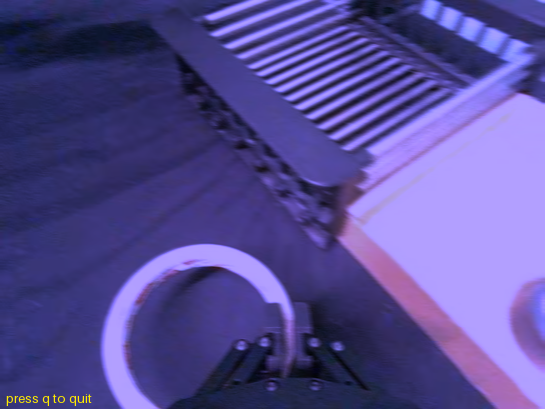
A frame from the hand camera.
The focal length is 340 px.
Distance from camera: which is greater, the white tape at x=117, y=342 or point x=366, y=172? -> Point x=366, y=172 is the farther one.
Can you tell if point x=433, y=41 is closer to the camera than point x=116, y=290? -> No.
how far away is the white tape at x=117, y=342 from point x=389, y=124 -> I'd say 10in.
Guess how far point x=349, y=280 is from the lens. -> Its depth is about 9in.
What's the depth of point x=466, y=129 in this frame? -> 10in, roughly.
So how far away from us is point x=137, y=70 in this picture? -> Around 15in.
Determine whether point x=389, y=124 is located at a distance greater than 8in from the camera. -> Yes.
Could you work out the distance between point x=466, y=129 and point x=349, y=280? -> That's roughly 6in.
